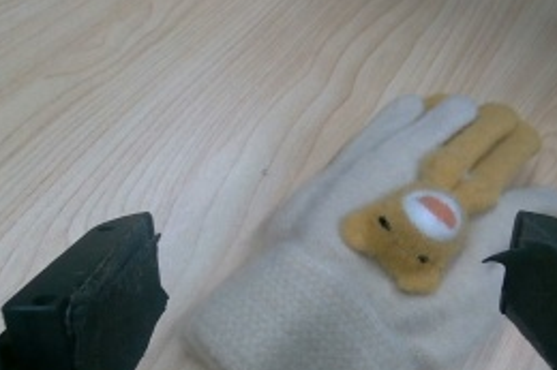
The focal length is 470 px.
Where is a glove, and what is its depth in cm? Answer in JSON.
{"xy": [352, 302], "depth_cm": 16.0}
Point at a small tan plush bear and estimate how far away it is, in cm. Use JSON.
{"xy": [433, 202], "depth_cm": 16.3}
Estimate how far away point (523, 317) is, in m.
0.096
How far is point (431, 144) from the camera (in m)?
0.211
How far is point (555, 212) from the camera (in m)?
0.228
